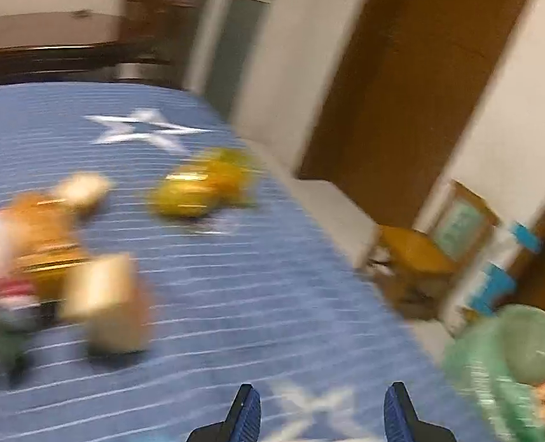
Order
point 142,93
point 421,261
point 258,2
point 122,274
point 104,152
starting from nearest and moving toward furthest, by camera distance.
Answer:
1. point 122,274
2. point 104,152
3. point 142,93
4. point 421,261
5. point 258,2

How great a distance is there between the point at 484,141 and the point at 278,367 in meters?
1.63

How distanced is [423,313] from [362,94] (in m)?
1.48

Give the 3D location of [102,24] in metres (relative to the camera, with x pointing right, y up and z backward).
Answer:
(-0.749, 0.879, -1.424)

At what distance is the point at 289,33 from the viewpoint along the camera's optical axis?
2744 millimetres

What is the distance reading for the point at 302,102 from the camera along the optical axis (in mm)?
2652

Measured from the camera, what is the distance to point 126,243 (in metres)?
0.32

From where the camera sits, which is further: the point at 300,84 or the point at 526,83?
the point at 300,84

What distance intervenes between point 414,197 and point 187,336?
2.02 meters

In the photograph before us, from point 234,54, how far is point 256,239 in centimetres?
275.2

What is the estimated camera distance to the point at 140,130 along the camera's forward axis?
0.53m

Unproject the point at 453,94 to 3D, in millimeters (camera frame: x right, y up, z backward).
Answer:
(906, 698, -1802)

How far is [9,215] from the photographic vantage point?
9.54 inches

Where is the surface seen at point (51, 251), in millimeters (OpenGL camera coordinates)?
(-152, -14, -236)

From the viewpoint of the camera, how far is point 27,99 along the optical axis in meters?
0.55

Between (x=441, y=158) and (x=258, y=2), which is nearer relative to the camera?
(x=441, y=158)

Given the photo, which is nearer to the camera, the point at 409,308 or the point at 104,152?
the point at 104,152

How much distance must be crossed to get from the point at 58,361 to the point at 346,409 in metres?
0.20

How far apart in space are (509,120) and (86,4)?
7.701 ft

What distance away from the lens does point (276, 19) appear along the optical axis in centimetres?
266.5

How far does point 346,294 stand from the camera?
344mm

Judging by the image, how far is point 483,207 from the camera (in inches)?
57.85

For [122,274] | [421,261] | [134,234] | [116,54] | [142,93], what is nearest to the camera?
[122,274]
